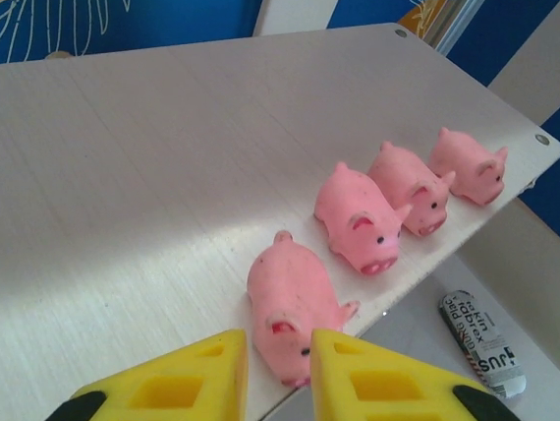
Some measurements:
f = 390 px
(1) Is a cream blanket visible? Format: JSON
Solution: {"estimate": false}
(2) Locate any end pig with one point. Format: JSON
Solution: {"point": [289, 300]}
